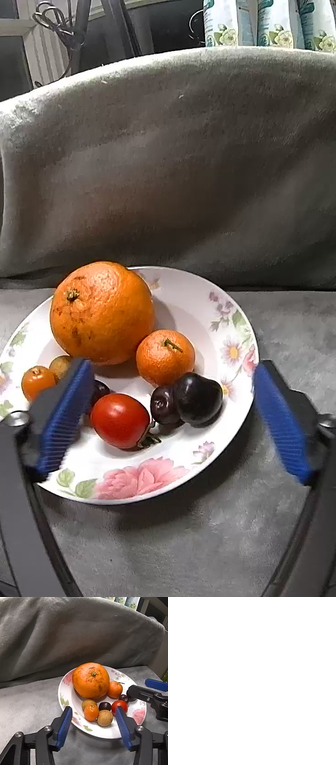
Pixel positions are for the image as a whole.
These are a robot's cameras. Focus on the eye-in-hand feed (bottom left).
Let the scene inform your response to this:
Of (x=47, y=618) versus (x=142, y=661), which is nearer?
(x=47, y=618)

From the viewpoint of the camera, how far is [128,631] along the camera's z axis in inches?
9.47

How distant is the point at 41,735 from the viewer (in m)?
0.068

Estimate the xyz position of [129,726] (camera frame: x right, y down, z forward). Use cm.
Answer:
(3.8, 3.9, 7.6)

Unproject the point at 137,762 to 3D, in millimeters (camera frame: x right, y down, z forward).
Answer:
(29, 47, 40)

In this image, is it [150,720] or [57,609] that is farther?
[150,720]

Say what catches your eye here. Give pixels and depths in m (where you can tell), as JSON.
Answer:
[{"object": "small tangerine", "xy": [115, 689], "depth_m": 0.207}, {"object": "white floral plate", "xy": [61, 691], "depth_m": 0.184}, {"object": "red tomato", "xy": [119, 703]}, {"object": "kumquat", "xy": [91, 712], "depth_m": 0.158}]

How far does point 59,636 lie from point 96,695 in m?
0.132

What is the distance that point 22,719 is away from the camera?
0.156 meters

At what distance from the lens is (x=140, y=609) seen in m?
0.965

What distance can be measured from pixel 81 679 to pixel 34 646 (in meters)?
0.109

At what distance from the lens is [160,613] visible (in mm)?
1039

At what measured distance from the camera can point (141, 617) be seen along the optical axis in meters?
0.219

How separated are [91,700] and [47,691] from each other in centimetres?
9.7

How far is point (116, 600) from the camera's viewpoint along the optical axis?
0.334 metres

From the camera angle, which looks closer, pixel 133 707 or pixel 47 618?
pixel 47 618

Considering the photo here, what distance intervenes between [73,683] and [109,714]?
0.091 meters

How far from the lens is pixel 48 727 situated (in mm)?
79
